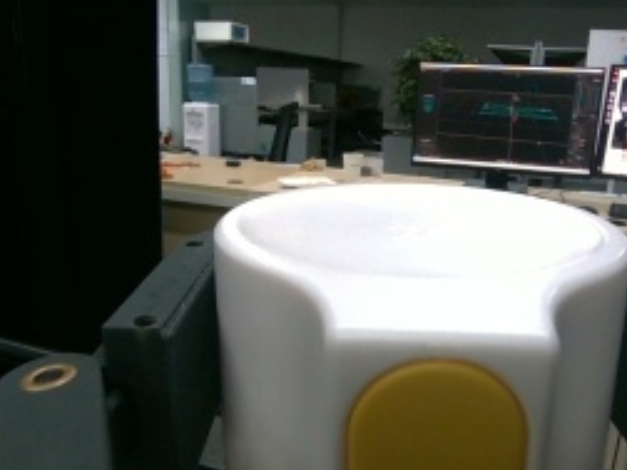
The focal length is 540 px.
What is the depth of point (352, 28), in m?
5.384
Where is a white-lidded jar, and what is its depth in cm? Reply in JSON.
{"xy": [426, 302], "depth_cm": 6.1}
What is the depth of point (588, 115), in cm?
168.5
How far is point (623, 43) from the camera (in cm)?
279.7
